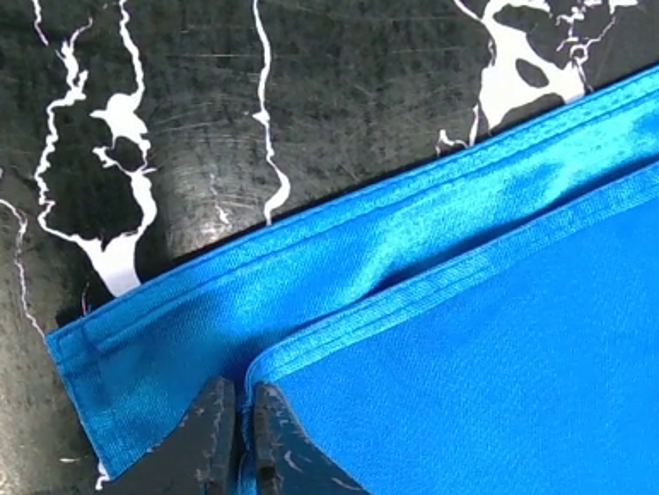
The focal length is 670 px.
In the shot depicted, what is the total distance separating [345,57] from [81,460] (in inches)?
4.16

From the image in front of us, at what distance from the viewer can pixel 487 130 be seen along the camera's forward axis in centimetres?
16.2

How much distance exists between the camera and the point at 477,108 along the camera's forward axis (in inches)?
6.29

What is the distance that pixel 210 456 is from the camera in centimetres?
9.7

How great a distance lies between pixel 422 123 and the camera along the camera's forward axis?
15.6cm

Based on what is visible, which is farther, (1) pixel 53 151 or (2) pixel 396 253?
(2) pixel 396 253

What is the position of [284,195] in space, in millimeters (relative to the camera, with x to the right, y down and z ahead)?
(-10, -11, 147)

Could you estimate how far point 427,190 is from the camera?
0.155 metres

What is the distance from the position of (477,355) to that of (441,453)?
26 mm

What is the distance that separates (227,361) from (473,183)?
0.069m

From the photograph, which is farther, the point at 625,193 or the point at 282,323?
the point at 625,193

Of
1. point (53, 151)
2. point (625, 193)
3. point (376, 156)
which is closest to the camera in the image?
point (53, 151)

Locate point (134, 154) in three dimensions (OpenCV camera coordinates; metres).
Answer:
(-0.040, -0.019, 0.136)

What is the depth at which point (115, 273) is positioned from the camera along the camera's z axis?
13.7 centimetres

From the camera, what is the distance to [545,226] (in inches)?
6.61

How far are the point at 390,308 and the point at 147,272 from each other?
0.184 ft

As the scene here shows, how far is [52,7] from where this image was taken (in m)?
0.128

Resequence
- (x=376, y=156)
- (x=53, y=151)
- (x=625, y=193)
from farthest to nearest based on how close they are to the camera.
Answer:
(x=625, y=193) → (x=376, y=156) → (x=53, y=151)

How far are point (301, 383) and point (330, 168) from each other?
0.160 ft

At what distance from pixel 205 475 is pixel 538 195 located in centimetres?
11.0

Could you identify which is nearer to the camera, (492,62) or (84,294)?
(84,294)

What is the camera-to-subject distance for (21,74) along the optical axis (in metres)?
0.127

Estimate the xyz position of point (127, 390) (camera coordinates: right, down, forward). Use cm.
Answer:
(-4.3, 3.0, 13.7)
